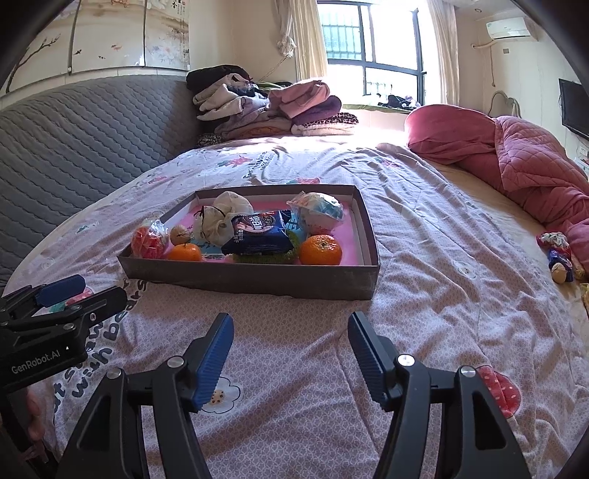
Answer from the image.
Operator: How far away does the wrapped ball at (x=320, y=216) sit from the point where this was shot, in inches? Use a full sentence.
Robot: The z-distance from the camera to the wrapped ball at (x=320, y=216) is 9.7 in.
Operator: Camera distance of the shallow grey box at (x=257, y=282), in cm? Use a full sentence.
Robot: The shallow grey box at (x=257, y=282) sits 20.3 cm from the camera.
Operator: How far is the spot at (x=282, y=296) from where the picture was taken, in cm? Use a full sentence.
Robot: From the lens, the spot at (x=282, y=296) is about 20.7 cm away.
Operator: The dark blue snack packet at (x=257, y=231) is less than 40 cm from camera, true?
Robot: yep
